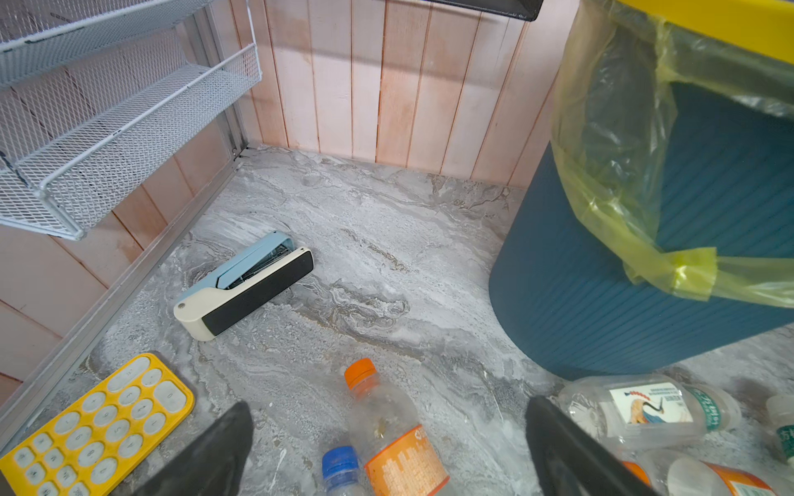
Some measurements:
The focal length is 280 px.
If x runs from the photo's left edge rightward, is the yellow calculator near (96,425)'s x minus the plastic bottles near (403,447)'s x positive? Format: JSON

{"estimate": "no"}

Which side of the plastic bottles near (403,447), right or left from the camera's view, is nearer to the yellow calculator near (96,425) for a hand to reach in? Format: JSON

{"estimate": "left"}

